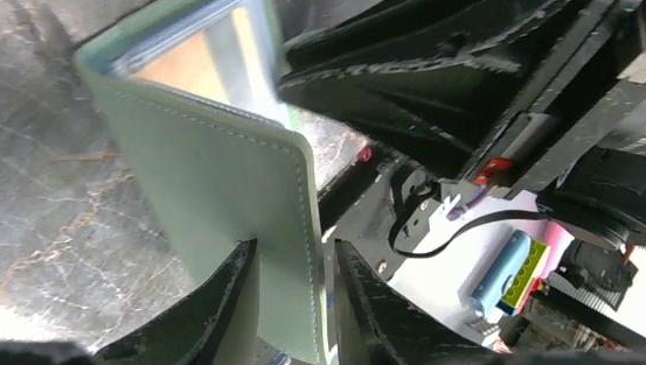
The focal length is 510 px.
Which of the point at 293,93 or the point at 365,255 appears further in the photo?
the point at 365,255

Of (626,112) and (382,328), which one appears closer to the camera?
(382,328)

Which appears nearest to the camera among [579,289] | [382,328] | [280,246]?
[382,328]

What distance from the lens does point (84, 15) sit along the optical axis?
0.145m

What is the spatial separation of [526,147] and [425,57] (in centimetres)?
4.7

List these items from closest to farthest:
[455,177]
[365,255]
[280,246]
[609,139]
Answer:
[280,246]
[609,139]
[455,177]
[365,255]

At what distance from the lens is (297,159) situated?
0.361 ft

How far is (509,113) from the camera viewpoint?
0.163 m

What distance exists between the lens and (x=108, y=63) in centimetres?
15.7

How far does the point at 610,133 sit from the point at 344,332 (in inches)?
4.47

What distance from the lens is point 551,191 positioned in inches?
12.96

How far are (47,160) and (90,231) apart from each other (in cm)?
3.4

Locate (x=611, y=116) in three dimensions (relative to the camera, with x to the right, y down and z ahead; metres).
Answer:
(0.080, -0.018, 0.143)

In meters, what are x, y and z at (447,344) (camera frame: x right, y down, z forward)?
(0.018, 0.024, 0.074)

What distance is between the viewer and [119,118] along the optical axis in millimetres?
155

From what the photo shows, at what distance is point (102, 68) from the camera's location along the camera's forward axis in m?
0.156

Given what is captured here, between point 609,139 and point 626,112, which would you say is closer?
point 626,112

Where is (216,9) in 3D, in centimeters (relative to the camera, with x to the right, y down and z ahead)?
(-3.8, -6.2, 17.9)

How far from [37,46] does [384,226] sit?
0.259m

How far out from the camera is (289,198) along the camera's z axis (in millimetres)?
120

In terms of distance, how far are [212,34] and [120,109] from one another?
0.050 m

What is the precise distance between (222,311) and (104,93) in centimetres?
9.3

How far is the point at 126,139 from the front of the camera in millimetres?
161
